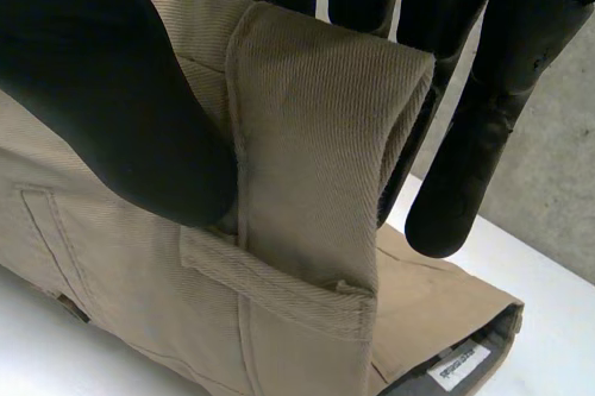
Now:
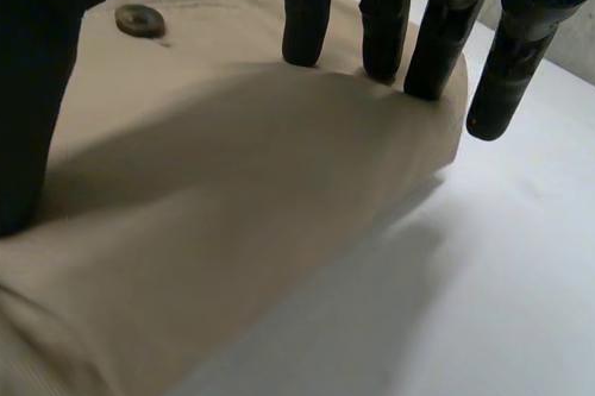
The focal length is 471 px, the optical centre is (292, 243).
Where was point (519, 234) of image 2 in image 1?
out of view
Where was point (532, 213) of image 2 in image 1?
out of view
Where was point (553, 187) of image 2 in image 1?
[537, 374]
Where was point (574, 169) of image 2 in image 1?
[551, 353]
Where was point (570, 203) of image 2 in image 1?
[553, 390]
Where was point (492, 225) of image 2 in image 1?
out of view
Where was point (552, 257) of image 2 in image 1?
out of view
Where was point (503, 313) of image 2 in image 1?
out of view
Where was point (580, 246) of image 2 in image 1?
out of view
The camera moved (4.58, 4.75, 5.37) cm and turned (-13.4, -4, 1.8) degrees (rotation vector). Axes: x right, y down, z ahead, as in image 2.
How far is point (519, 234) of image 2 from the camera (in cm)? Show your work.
In image 1: out of view, so can't triangulate
Depth by eye ~ 26.4 cm
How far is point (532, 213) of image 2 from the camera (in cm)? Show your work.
In image 1: out of view, so can't triangulate
Depth by eye ~ 28.1 cm
